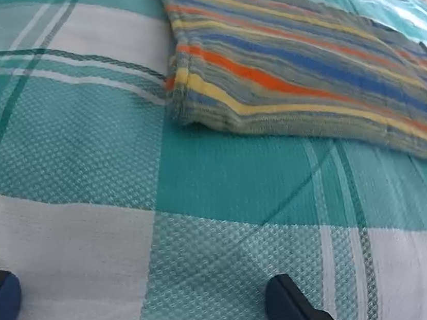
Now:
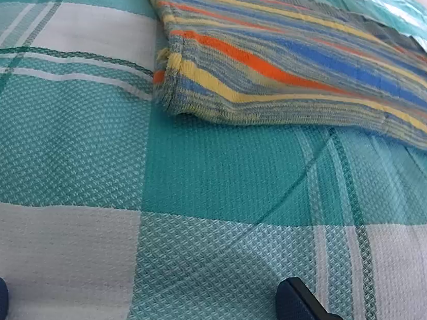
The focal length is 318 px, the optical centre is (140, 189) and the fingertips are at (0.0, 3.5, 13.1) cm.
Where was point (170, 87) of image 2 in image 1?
[178, 102]
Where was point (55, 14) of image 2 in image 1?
[71, 16]
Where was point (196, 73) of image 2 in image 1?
[203, 86]
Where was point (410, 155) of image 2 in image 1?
[412, 163]
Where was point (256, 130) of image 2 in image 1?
[263, 138]
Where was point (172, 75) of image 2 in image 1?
[179, 89]
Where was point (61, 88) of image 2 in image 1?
[79, 91]
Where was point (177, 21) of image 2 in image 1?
[184, 26]
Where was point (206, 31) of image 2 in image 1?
[211, 44]
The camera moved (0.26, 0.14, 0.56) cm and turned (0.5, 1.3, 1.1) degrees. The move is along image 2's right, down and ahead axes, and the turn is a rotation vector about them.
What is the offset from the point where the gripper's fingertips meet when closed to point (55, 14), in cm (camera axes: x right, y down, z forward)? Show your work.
Same point in image 1: (71, 16)
Lens distortion: too large to triangulate
Depth ~ 19.8 cm
Right of the camera ~ -6.1 cm
Down from the camera ~ -12.5 cm
Offset = (right, down, depth) - fingertips = (-6.1, -12.5, 19.8) - (0.0, 3.5, 13.1) = (-6.1, -16.0, 6.7) cm
Is that point where the fingertips would close? no
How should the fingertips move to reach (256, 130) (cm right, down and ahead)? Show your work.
Same point in image 1: (263, 138)
Lens distortion: small
Without the rotation = (263, 138) rotated by (-0.5, -1.3, -1.1) degrees = (254, 139)
Disparity in y = 139 - 130 = 9 px, too small to triangulate
Depth ~ 13.6 cm
Right of the camera ~ 5.3 cm
Down from the camera ~ -2.7 cm
Offset = (right, down, depth) - fingertips = (5.3, -2.7, 13.6) - (0.0, 3.5, 13.1) = (5.3, -6.2, 0.5) cm
Is that point where the fingertips would close? no
